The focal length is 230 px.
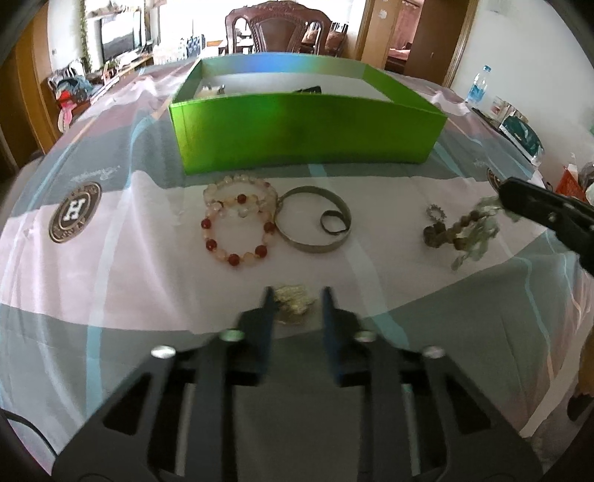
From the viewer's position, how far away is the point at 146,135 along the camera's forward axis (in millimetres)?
202

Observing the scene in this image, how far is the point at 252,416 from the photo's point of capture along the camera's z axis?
9.1cm

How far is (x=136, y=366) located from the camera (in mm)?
94

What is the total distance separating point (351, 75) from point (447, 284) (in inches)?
13.99

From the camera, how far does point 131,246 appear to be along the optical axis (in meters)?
0.140

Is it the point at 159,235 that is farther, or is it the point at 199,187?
the point at 199,187

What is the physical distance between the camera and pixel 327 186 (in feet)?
0.649

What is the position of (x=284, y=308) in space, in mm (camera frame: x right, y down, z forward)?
(-7, 40, 121)

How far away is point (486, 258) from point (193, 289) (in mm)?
261

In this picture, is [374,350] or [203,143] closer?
[374,350]

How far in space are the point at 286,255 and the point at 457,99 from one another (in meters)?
0.936

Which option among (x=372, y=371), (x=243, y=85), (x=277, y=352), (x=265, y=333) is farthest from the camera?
(x=243, y=85)

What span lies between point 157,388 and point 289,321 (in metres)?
0.087

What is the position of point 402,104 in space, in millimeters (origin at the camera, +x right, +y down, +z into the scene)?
(146, -183, 256)

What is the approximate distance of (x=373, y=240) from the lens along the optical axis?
169mm

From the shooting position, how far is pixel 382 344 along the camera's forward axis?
2.77 inches

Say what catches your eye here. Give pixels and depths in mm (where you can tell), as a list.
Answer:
- beaded strand (472, 230)
- green box (304, 128): 178 mm

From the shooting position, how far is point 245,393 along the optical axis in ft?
0.323
